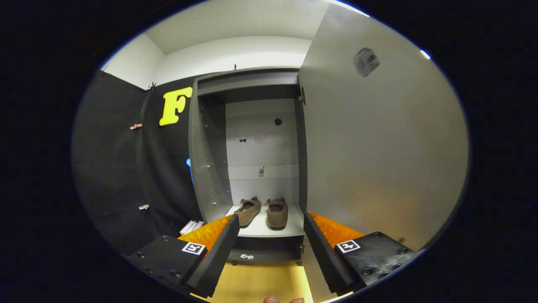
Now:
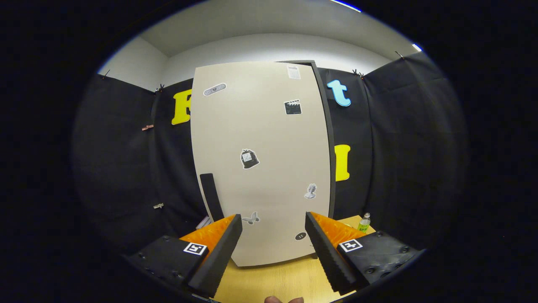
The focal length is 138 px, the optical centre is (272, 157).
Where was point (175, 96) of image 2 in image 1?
[165, 95]
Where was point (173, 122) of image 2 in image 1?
[161, 122]
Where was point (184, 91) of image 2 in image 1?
[175, 91]
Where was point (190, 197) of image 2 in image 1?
[175, 200]
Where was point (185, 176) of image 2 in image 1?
[170, 178]
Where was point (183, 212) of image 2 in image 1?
[169, 214]
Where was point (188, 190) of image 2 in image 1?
[173, 192]
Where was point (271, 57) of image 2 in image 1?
[266, 59]
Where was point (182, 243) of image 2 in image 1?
on the gripper
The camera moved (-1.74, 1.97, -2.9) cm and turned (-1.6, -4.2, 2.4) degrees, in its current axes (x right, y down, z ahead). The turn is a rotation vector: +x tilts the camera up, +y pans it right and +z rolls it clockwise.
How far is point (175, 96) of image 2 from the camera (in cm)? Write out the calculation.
In image 1: (165, 95)
Lens distortion: too large to triangulate
Depth ~ 79.7 cm
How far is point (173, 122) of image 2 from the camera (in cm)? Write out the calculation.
In image 1: (161, 122)
Lens distortion: too large to triangulate
Depth ~ 81.7 cm
